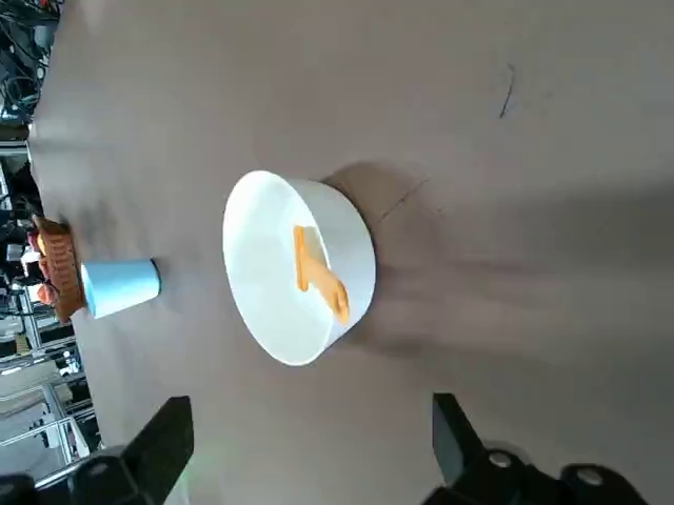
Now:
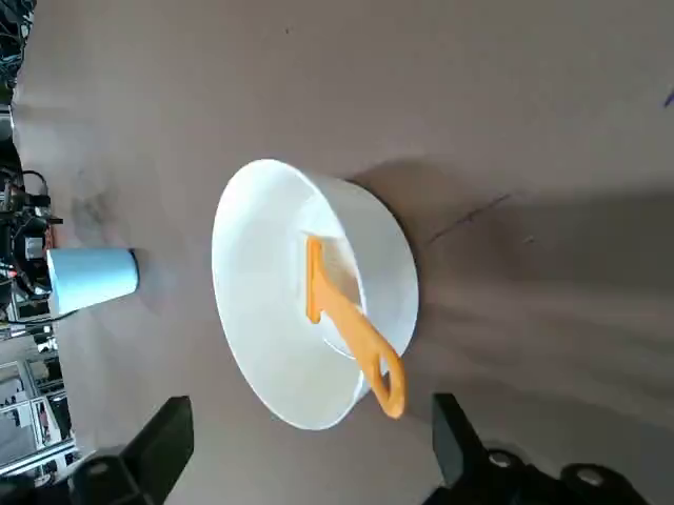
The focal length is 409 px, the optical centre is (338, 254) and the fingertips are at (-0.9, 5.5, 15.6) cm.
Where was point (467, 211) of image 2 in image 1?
[401, 195]
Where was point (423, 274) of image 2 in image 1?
[377, 247]
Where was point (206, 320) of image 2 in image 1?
[222, 311]
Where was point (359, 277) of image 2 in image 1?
[324, 246]
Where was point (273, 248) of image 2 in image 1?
[270, 240]
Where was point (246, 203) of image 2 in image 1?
[247, 206]
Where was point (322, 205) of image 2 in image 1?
[303, 202]
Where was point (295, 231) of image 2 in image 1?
[286, 226]
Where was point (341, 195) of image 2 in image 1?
[311, 191]
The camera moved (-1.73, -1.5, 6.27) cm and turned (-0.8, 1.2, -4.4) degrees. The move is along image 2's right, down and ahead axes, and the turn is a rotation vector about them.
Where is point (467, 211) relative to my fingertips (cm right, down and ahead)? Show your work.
Same point in image 1: (401, 195)
Lens distortion: small
Without the rotation = (401, 195) rotated by (0.8, -1.2, 4.4) degrees = (397, 194)
Shift in x = 397 - 467 = -70 px
Pixels from centre = 397 - 338 = 59 px
Depth = (focal length × move right - pixels from centre × move ahead) / shift = (409 × (-1.73) - 59 × 6.27) / (-70) = (-707.57 - 369.93) / (-70) = -1077.5 / (-70) = 15.4 cm
Right of the camera = (x - centre x) × depth / focal length = (467 - 338) × 15.4 / 409 = 4.9 cm
Down from the camera = (y - centre y) × depth / focal length = (211 - 254) × 15.4 / 409 = -1.6 cm
From the fingertips = (right, down, depth) - fingertips = (4.9, -1.6, 15.4) - (-0.9, 5.5, 15.6) = (5.8, -7.1, -0.2) cm
Between the fingers? no
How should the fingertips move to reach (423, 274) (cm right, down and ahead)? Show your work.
Same point in image 1: (377, 247)
Lens distortion: small
Without the rotation = (377, 247) rotated by (0.8, -1.2, 4.4) degrees = (369, 244)
Shift in x = 369 - 423 = -54 px
Pixels from centre = 369 - 338 = 31 px
Depth = (focal length × move right - pixels from centre × move ahead) / shift = (409 × (-1.73) - 31 × 6.27) / (-54) = (-707.57 - 194.37) / (-54) = -901.94 / (-54) = 16.7 cm
Right of the camera = (x - centre x) × depth / focal length = (423 - 338) × 16.7 / 409 = 3.5 cm
Down from the camera = (y - centre y) × depth / focal length = (274 - 254) × 16.7 / 409 = 0.8 cm
From the fingertips = (right, down, depth) - fingertips = (3.5, 0.8, 16.7) - (-0.9, 5.5, 15.6) = (4.4, -4.7, 1.1) cm
Between the fingers? no
